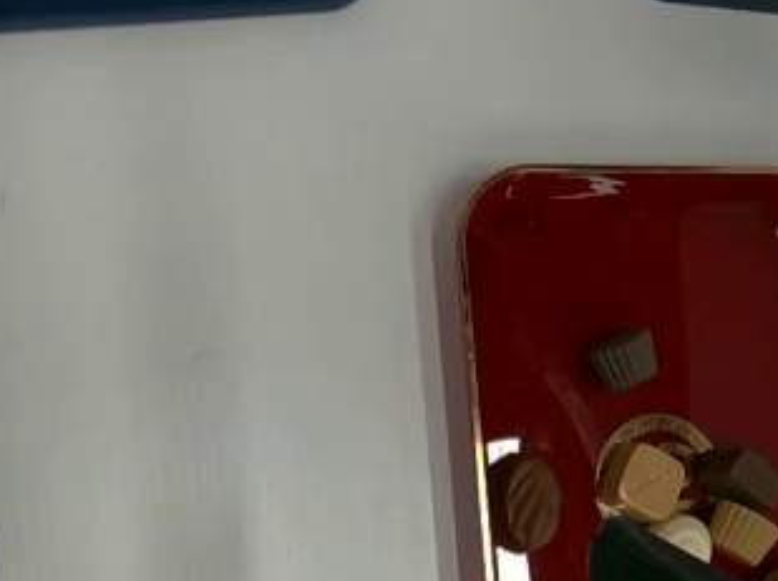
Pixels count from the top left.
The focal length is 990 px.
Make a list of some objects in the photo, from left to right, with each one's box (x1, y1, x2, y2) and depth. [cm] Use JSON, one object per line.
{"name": "chocolate candy", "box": [488, 453, 561, 553], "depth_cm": 34.8}
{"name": "chocolate candy", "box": [587, 327, 657, 390], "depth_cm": 36.1}
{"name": "chocolate candy", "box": [597, 443, 687, 523], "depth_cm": 36.1}

